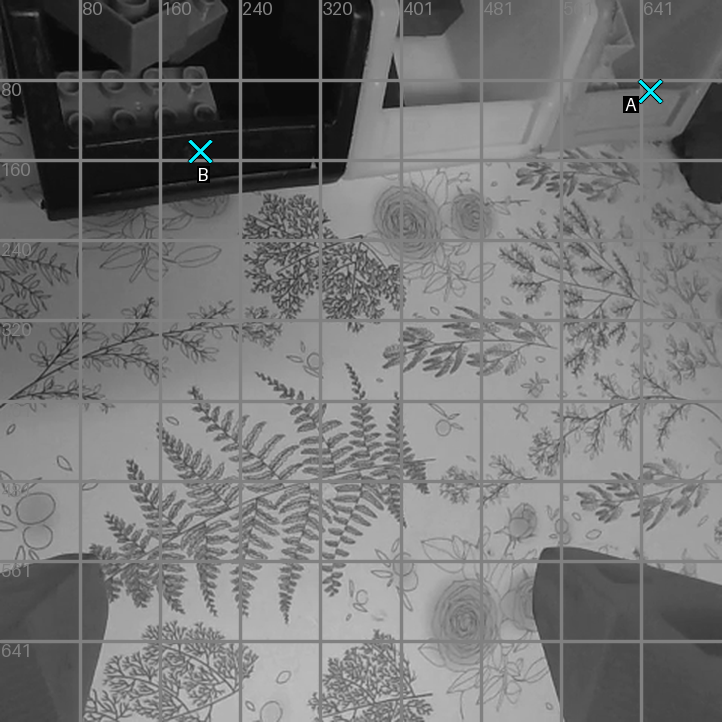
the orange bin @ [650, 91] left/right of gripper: right
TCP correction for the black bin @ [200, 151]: left: 4 cm / up: 5 cm
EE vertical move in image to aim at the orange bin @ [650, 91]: up
